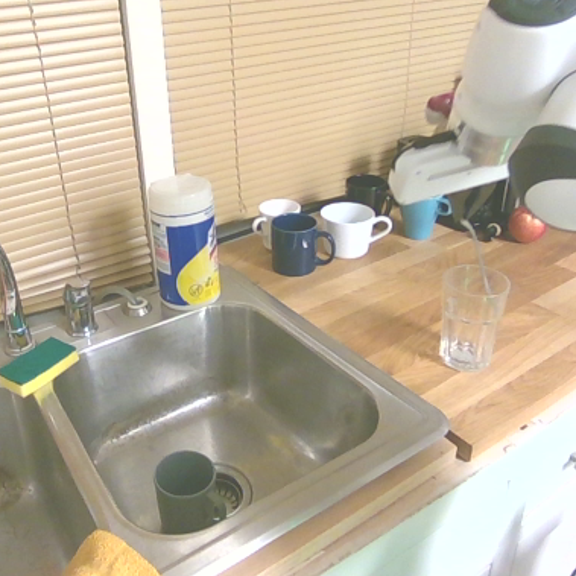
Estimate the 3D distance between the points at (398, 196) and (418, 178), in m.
0.035
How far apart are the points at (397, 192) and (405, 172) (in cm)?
3.4
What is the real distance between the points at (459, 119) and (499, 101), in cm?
6.1
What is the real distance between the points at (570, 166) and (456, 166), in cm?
23.6
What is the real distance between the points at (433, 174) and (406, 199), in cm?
4.5
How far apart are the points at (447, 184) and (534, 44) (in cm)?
21.9
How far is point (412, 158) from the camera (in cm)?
64.3
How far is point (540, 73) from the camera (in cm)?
49.8
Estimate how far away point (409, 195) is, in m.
0.679
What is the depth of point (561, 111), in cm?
47.1
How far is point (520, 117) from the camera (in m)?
0.489
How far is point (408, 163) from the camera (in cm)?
64.5
